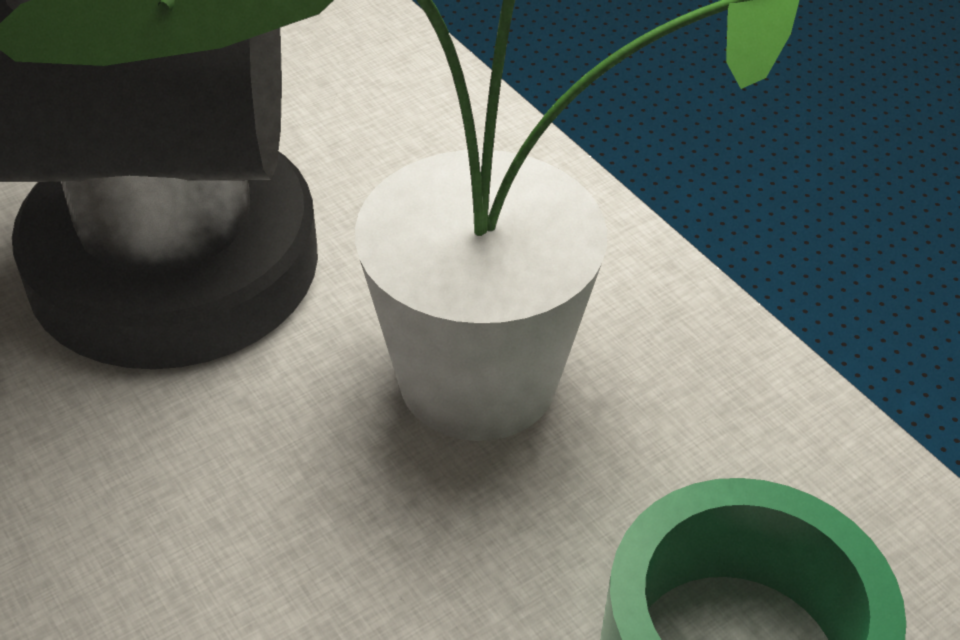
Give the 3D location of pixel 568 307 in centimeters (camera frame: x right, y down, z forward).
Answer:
(3.3, -0.5, 49.6)

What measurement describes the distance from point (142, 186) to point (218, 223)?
43mm

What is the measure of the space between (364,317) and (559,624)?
0.581 feet

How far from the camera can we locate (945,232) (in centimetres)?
171.9

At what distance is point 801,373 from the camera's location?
584 mm

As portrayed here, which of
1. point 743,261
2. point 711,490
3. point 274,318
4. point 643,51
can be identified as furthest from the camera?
point 643,51

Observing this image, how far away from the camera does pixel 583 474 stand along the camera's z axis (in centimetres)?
54.5

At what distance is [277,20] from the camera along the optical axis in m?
0.298

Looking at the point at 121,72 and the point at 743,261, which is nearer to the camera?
the point at 121,72

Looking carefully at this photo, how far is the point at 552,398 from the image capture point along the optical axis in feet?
1.858

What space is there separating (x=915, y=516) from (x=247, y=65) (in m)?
0.316

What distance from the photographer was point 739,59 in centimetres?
47.3

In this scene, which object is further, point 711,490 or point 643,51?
point 643,51

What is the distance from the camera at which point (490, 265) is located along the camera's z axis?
502 mm

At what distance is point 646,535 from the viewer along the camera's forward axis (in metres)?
0.468

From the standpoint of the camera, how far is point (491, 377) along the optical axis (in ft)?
1.687

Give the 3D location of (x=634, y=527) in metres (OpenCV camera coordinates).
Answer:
(0.055, 0.073, 0.470)

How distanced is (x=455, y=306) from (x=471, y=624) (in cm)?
11.9

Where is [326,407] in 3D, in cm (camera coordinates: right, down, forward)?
(-6.6, 3.7, 56.7)

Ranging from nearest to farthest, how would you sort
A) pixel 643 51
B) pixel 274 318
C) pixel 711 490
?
1. pixel 711 490
2. pixel 274 318
3. pixel 643 51

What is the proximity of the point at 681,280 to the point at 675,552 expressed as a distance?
0.565 ft

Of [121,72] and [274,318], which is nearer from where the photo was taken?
[121,72]

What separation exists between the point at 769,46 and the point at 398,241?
0.509ft
